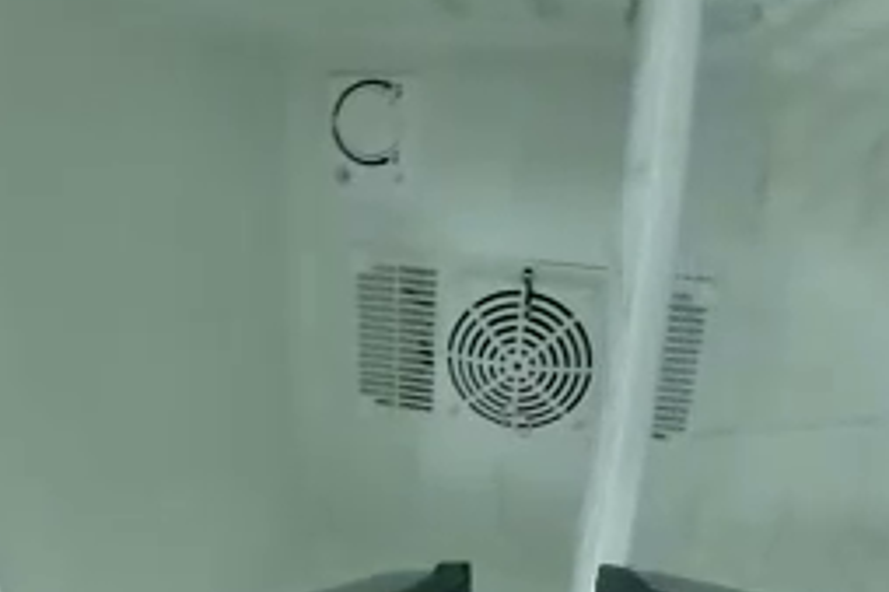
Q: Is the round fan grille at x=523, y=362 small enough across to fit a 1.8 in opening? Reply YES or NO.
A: NO
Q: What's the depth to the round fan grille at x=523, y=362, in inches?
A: 11.2 in
